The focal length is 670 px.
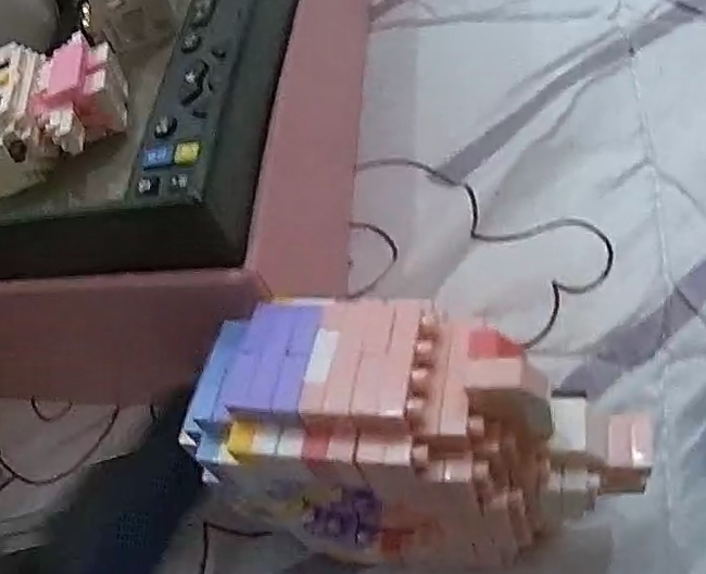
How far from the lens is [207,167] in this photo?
8.2 centimetres

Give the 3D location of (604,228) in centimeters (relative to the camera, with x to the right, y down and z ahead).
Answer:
(5.0, -1.1, 12.7)

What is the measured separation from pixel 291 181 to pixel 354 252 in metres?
0.036

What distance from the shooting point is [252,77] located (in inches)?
3.85

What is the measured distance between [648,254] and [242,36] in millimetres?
85

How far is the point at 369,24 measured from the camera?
0.177 metres

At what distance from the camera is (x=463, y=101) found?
0.503 ft

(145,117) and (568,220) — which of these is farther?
(145,117)

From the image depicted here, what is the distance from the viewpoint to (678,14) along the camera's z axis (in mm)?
153

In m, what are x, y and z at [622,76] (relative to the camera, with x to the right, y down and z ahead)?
(0.064, -0.050, 0.146)

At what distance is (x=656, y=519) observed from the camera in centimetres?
9.7

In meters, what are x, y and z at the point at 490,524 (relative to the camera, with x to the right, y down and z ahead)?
(0.017, 0.031, 0.081)

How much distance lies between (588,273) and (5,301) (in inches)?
4.12

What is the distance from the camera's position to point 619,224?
4.99 inches

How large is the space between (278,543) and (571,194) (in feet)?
0.294

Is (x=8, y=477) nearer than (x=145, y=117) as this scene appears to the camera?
Yes

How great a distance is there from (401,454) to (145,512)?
0.041 metres

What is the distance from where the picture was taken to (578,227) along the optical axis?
129 millimetres

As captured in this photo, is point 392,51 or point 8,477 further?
point 392,51

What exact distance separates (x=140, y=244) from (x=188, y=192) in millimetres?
12

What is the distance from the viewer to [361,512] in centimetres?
8.3

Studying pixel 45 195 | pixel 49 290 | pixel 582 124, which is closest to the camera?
pixel 49 290

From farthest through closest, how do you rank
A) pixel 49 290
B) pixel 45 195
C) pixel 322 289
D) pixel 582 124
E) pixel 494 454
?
1. pixel 45 195
2. pixel 582 124
3. pixel 322 289
4. pixel 49 290
5. pixel 494 454
